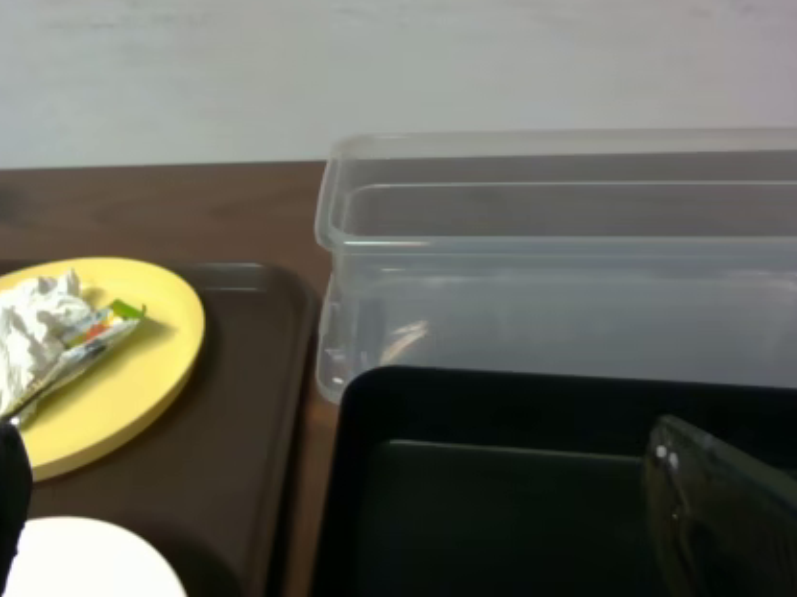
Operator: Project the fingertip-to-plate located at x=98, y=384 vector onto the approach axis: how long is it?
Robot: 8.3 in
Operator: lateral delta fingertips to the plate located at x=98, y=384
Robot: 5.0 in to the left
